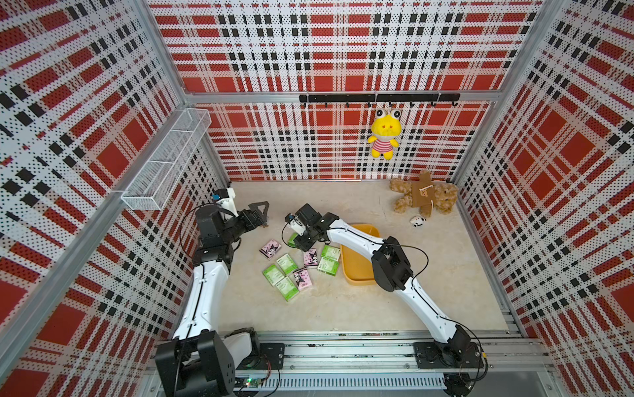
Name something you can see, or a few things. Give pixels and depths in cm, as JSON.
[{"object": "brown teddy bear", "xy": [423, 193], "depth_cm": 108.7}, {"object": "yellow frog plush toy", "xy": [386, 128], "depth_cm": 93.6}, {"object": "black hook rail", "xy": [432, 98], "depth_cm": 89.9}, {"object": "small white spotted toy", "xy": [416, 221], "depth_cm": 106.1}, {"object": "green circuit board", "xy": [250, 382], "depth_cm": 70.2}, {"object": "white wire mesh basket", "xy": [151, 190], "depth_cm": 69.6}]
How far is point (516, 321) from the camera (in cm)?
86.2
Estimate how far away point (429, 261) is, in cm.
62.1
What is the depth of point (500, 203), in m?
0.961
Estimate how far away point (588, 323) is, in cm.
63.6
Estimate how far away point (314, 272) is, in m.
0.929
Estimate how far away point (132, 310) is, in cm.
68.4
